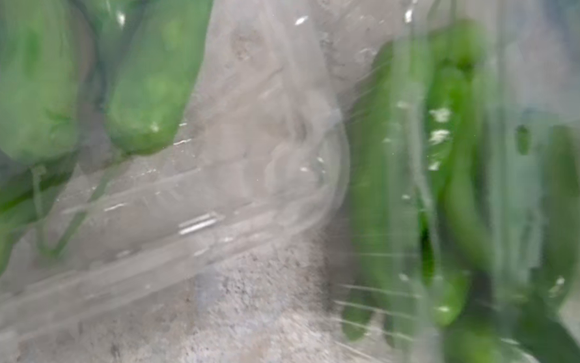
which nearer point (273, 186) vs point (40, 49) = point (40, 49)
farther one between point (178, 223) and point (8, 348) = point (178, 223)
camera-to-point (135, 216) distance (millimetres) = 145
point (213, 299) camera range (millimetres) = 156
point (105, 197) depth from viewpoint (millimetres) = 140
